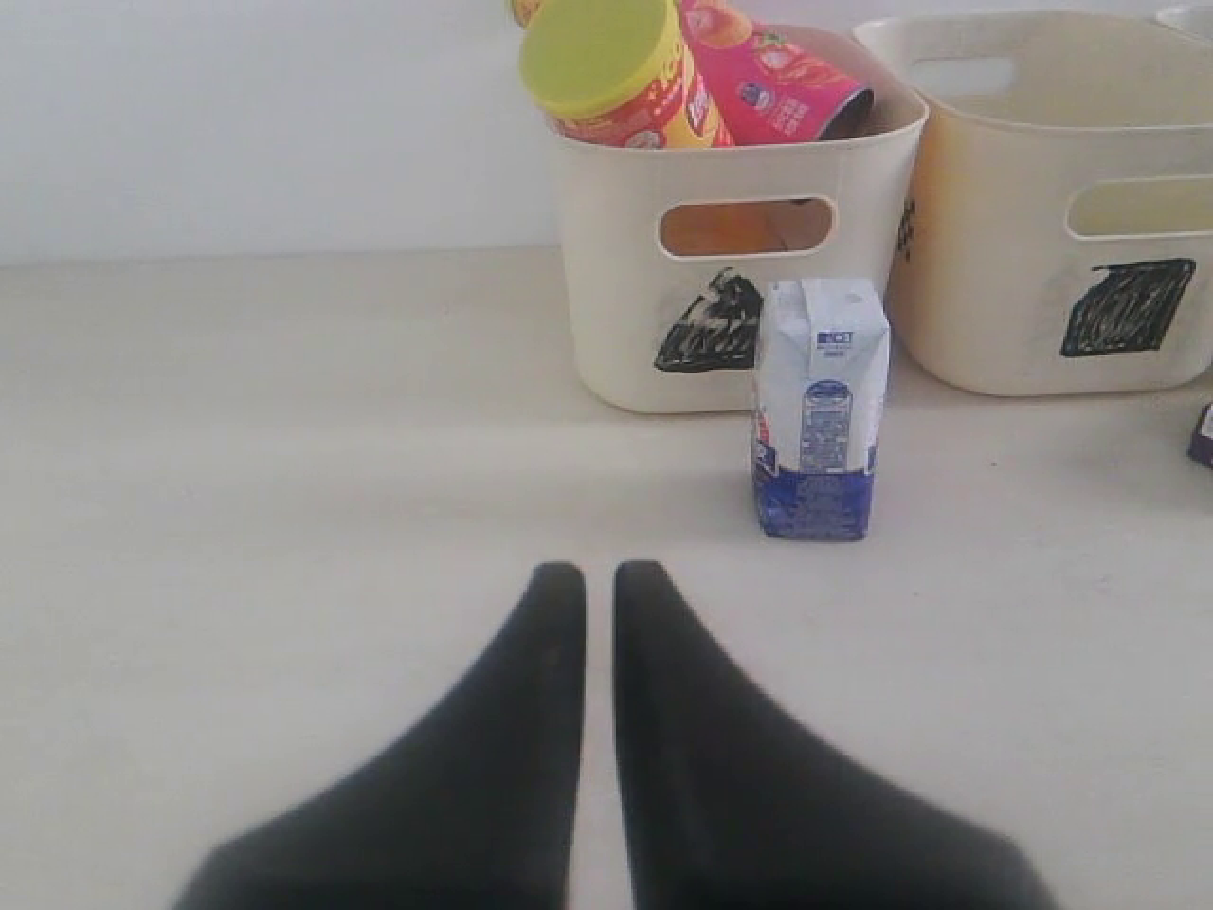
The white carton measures 4.9 cm across.
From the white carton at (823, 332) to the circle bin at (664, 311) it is 11.4 cm.
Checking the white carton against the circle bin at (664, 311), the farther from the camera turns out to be the circle bin.
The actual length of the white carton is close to 10.8 cm.
